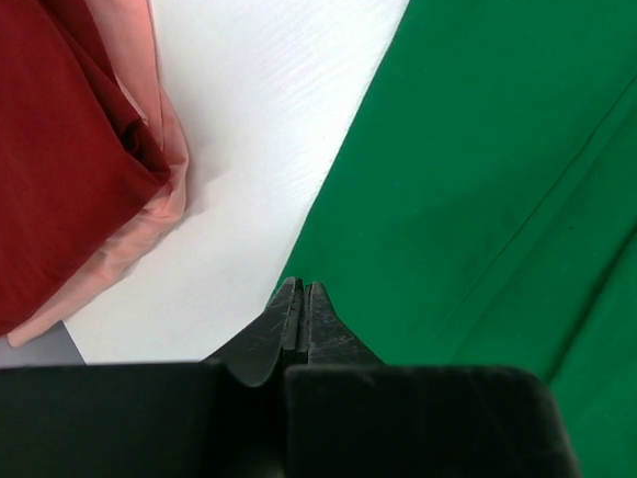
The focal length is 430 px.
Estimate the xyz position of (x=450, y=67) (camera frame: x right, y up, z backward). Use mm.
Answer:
(65, 85, -211)

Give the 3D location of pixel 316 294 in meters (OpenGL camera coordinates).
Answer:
(-0.001, -0.016, -0.122)

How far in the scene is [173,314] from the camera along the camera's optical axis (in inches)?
12.44

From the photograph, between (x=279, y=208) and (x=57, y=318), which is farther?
(x=57, y=318)

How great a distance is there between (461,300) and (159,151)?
0.620ft

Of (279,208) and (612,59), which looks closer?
(612,59)

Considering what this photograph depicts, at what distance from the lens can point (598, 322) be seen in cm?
21.3

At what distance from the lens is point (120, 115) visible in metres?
0.23

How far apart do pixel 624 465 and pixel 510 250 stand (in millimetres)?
132

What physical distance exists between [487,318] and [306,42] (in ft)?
0.59

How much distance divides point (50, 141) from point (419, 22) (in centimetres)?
20.2

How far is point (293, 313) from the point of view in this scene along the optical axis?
0.11 meters

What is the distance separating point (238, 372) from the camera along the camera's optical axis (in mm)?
71

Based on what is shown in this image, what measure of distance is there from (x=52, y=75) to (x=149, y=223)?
0.09 metres

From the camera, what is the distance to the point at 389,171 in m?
0.23

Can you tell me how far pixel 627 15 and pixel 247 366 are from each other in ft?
0.71

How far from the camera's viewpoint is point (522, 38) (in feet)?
0.65

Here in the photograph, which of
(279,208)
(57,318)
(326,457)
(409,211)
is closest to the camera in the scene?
(326,457)

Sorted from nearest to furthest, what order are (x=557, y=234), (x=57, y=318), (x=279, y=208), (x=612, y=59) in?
(x=612, y=59) < (x=557, y=234) < (x=279, y=208) < (x=57, y=318)

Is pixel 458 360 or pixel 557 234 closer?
pixel 557 234

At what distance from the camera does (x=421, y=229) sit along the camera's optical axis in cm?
23.4

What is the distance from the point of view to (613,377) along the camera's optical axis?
0.22 m

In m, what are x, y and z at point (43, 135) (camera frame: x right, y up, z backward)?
(-0.148, 0.056, -0.230)
